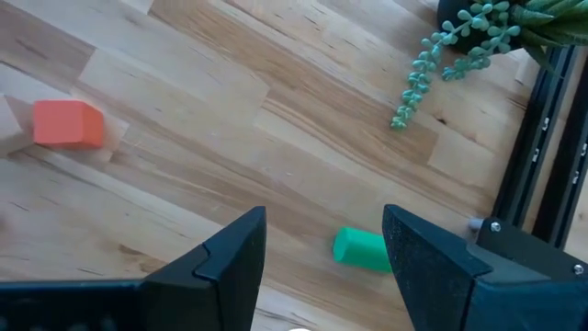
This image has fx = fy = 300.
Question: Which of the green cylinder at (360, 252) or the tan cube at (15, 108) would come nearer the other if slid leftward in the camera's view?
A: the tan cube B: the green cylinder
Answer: B

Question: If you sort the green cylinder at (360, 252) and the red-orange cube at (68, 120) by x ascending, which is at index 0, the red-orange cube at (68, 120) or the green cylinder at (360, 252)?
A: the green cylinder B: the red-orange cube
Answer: B

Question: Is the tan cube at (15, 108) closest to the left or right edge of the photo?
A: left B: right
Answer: A

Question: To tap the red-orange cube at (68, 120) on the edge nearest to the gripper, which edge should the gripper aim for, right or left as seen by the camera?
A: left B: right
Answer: B

